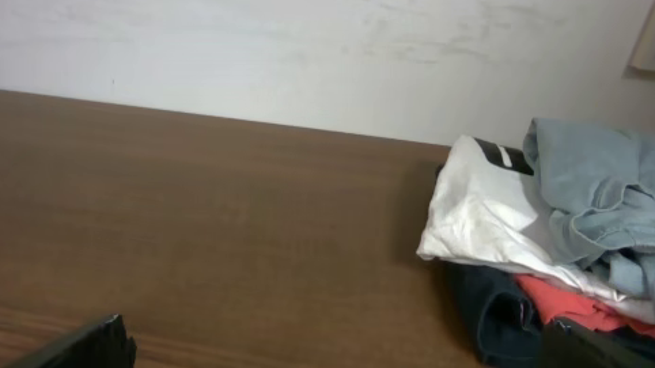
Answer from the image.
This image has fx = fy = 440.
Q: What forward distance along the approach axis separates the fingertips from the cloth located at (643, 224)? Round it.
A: 17 cm
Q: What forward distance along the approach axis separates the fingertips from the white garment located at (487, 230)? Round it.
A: 21 cm
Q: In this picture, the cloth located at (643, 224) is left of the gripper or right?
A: Right
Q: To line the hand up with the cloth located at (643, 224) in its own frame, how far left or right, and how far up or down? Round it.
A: Right: 20 cm, down: 7 cm
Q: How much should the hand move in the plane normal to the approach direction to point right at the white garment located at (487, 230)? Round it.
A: Right: 11 cm, down: 10 cm
